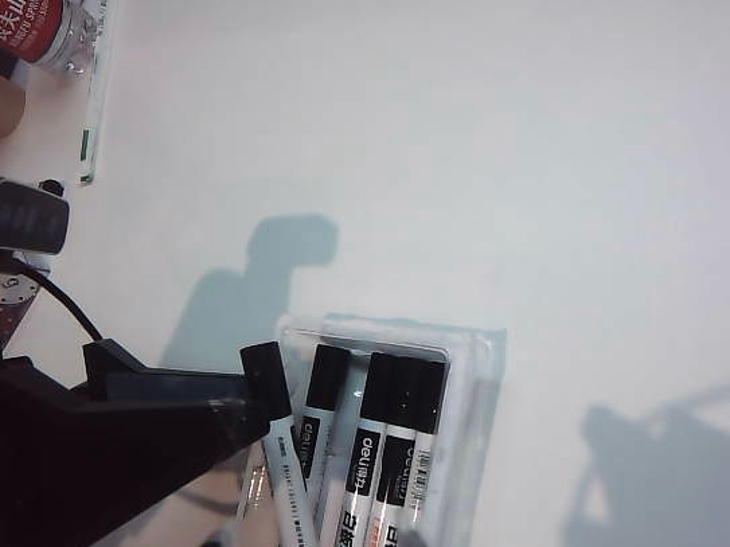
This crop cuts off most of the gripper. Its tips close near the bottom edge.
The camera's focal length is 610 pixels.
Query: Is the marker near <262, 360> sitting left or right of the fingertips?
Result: It's left for the marker near <262, 360>.
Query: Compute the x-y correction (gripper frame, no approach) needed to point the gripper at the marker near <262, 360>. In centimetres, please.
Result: You'd move 3.9 centimetres left and 6.9 centimetres down.
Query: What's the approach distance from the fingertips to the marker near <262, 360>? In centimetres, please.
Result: Around 13.8 centimetres forward.
